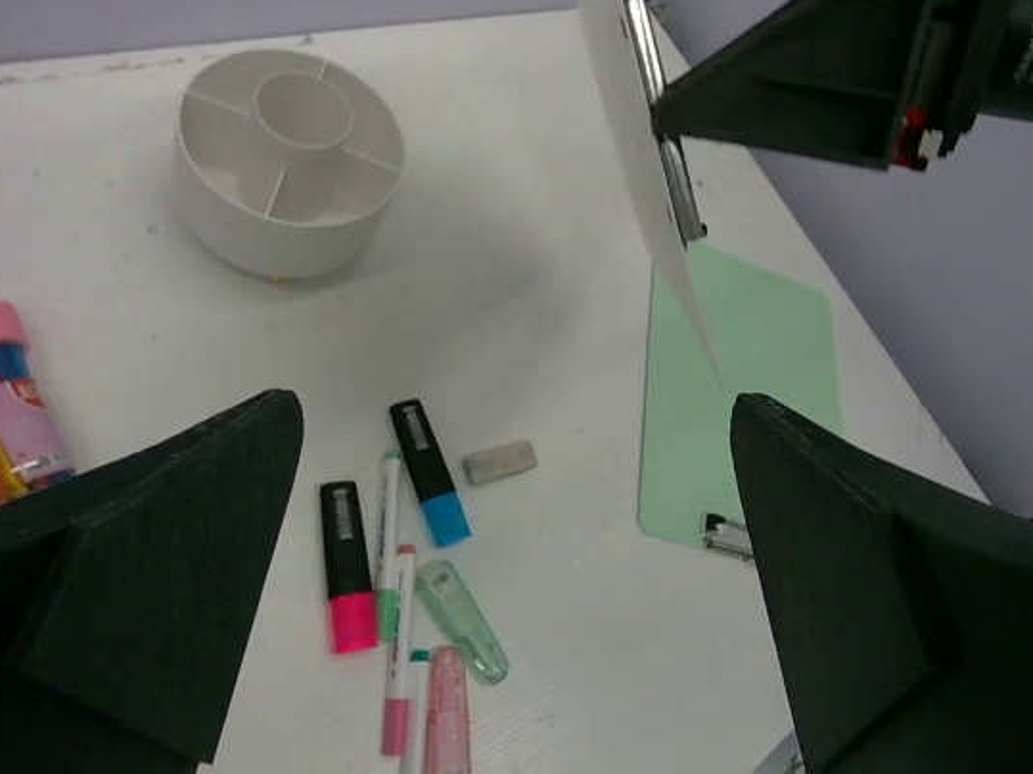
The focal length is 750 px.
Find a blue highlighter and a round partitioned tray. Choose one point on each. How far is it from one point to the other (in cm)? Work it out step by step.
Blue highlighter: at (416, 439), depth ~ 52.2 cm
Round partitioned tray: at (290, 146), depth ~ 46.3 cm
Difference across the image ~ 20.3 cm
Depth difference = 52.2 - 46.3 = 5.9 cm
Total distance = sqrt(difference across the image**2 + depth difference**2) = sqrt(20.3**2 + 5.9**2) = 21.1 cm
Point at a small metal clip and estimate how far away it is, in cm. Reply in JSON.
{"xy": [723, 535], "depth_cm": 60.4}
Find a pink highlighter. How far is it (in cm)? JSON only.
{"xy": [447, 688], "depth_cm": 46.1}
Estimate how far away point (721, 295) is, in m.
0.735
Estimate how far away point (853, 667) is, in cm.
9.1
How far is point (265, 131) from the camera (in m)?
0.462
